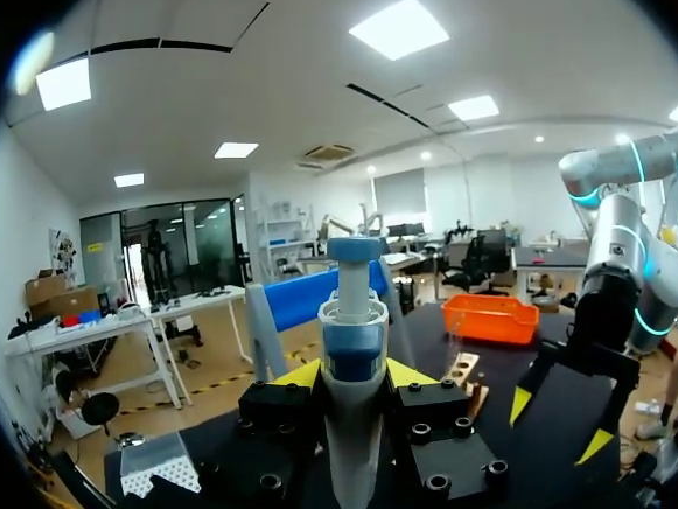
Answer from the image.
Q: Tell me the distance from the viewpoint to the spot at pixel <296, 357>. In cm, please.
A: 213.6 cm
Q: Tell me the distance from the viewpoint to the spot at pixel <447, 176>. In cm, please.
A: 512.3 cm
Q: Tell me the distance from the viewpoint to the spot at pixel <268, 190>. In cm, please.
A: 505.7 cm
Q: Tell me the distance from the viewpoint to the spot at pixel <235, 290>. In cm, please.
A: 187.9 cm
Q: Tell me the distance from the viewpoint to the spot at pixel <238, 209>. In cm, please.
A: 591.8 cm
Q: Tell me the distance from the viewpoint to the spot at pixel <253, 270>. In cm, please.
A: 508.9 cm
